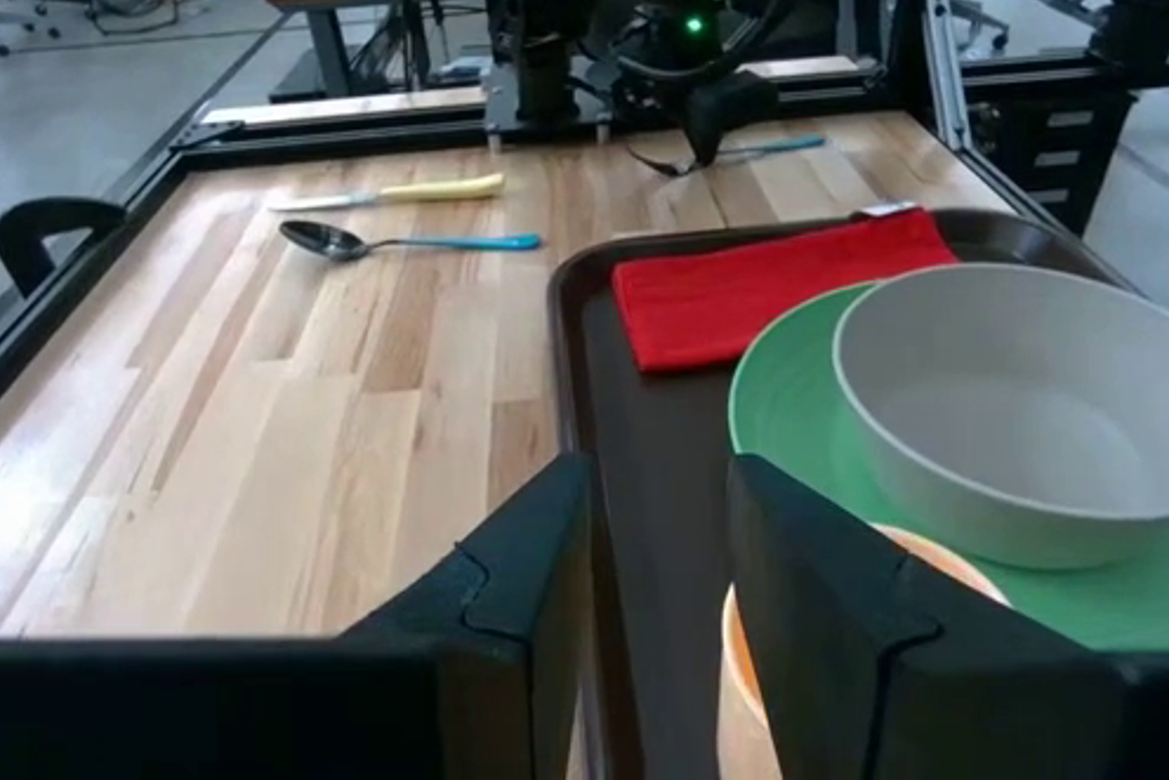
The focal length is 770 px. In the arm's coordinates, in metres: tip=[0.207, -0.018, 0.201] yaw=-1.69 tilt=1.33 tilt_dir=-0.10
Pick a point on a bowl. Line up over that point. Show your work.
Bowl: pixel (1068, 422)
Going straight down, the gripper lands: below the picture
Error right in the picture ≈ 0.216 m
Error up in the picture ≈ 0.221 m
Picture right, in the arm's axes = (cos(yaw), sin(yaw)) = (cos(-1.69), sin(-1.69)) = (-0.119, -0.993)
Picture up, in the arm's axes = (-sin(yaw), cos(yaw)) = (0.993, -0.119)
Move = error right · picture right + error up · picture up = 0.216 · (-0.119, -0.993) + 0.221 · (0.993, -0.119) = (0.194, -0.241) m
Goal = tip + move = (0.207, -0.018) + (0.194, -0.241) = (0.401, -0.259) m
Distance to move = √(0.194² + (-0.241)²) = 0.309 m
Lined up already (within 0.02 m)? 0.309 ≥ 0.02, so no
